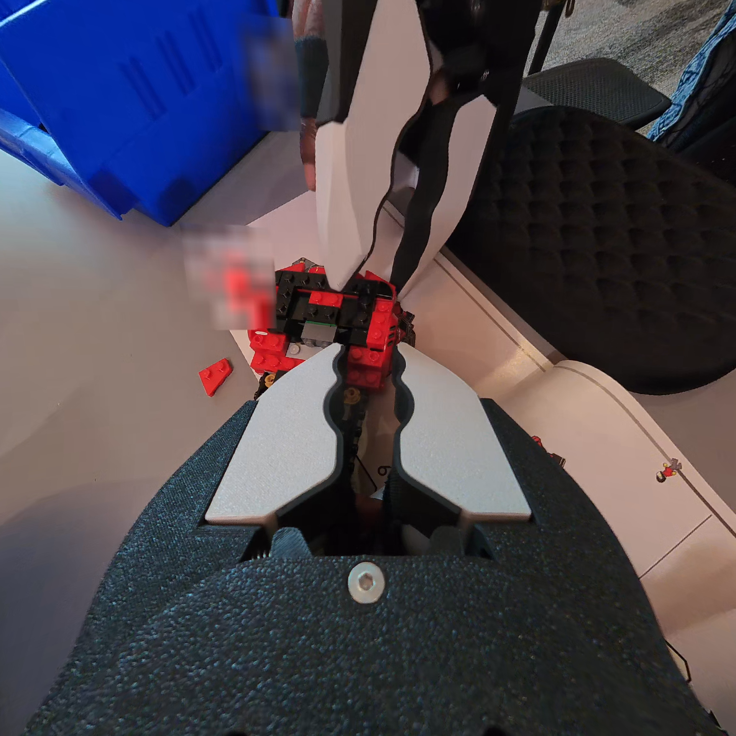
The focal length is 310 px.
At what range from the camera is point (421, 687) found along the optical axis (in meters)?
0.04

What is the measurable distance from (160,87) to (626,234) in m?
0.25

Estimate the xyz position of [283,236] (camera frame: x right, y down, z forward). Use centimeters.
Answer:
(-5.5, -8.5, 20.0)

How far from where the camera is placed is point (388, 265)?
18.3cm

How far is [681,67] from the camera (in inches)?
47.15

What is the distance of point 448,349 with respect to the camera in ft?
0.53

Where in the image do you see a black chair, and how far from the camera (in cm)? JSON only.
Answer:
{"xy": [597, 247], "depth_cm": 15.4}

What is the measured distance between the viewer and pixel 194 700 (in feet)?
0.13

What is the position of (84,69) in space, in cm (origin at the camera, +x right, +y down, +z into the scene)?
(-12.6, -13.3, 13.7)

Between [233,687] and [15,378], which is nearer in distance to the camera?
[233,687]

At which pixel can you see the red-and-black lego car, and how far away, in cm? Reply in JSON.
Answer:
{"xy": [330, 314], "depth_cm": 14.2}

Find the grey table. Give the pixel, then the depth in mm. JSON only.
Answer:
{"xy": [79, 358], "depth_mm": 182}

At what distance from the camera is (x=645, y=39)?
1.28m

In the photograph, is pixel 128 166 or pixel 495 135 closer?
pixel 495 135

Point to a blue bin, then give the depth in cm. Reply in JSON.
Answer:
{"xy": [131, 107], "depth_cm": 15.9}

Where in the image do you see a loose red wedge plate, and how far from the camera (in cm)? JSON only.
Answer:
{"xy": [215, 375], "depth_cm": 16.7}

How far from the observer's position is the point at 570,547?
0.189 ft

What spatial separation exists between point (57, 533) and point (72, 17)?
0.740 ft

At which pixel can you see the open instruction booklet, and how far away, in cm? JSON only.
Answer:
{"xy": [597, 458], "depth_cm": 11.8}

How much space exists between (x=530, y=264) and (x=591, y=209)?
0.05 meters

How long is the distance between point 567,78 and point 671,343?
29.3 centimetres

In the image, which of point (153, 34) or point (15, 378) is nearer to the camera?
point (153, 34)

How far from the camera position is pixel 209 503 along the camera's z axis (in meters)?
0.07
